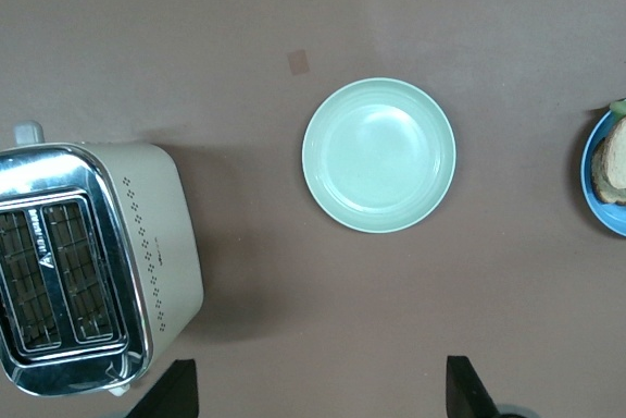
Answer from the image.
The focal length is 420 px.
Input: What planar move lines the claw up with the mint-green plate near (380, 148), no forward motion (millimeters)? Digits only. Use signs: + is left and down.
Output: -49, -105
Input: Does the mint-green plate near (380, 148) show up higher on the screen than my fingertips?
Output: yes
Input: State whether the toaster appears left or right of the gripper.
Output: left
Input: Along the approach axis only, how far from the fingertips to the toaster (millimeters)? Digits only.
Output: 238
